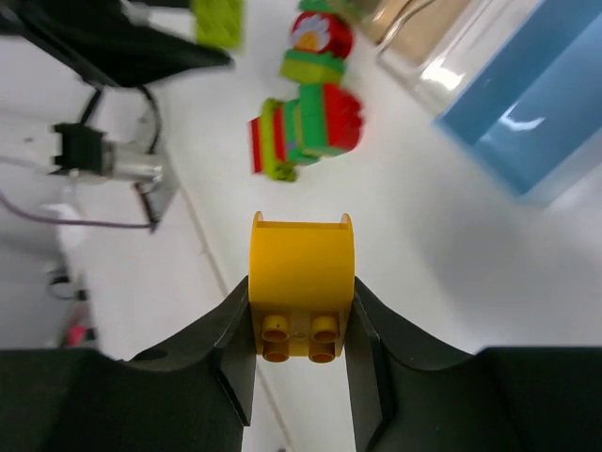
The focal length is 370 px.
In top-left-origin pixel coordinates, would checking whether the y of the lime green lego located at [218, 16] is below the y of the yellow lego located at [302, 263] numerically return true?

yes

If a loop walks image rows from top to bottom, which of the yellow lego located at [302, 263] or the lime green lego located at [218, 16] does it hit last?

the yellow lego

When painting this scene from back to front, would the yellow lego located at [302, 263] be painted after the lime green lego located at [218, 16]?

yes

